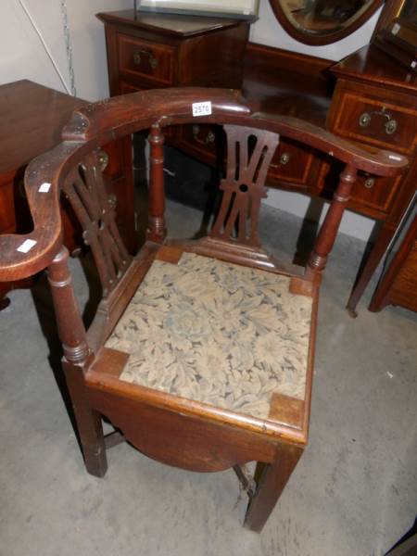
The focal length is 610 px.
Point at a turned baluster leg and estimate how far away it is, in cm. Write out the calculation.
Position in the image: (76, 364)
Endpoints: (59, 251), (96, 475)
Apparent span = √((96 − 59)² + (475 − 251)²) = 227 px
Physical span ≈ 49.4 cm
Distance = focal length × physical span ÷ apparent span = 610 × 49.4 ÷ 227 = 132.7 cm
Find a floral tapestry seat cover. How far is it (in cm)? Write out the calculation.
Position in the image: (216, 334)
Endpoints: (121, 318), (307, 351)
Apparent span = √((307 − 121)² + (351 − 318)²) = 189 px
Physical span ≈ 44.9 cm
Distance = focal length × physical span ÷ apparent span = 610 × 44.9 ÷ 189 = 144.9 cm
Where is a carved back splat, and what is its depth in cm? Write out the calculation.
Position in the image: (97, 221)
Endpoints: (86, 156), (114, 285)
Apparent span = √((114 − 86)² + (285 − 156)²) = 132 px
Physical span ≈ 30.0 cm
Distance = focal length × physical span ÷ apparent span = 610 × 30.0 ÷ 132 = 138.6 cm
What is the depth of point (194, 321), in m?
1.484
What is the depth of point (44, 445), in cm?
175.9
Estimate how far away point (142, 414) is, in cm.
138.4
